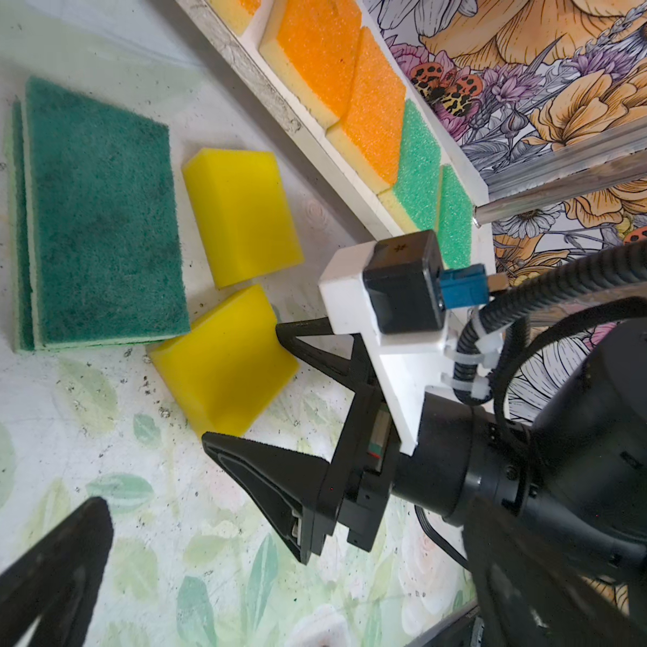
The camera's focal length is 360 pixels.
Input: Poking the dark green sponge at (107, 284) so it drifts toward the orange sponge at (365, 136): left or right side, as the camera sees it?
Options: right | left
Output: left
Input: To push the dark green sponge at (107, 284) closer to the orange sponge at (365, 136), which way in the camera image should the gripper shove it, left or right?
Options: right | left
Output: right
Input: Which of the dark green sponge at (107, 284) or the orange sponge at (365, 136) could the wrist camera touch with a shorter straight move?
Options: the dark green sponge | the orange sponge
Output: the dark green sponge
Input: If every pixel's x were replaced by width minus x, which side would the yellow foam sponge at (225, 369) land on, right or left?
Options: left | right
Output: right
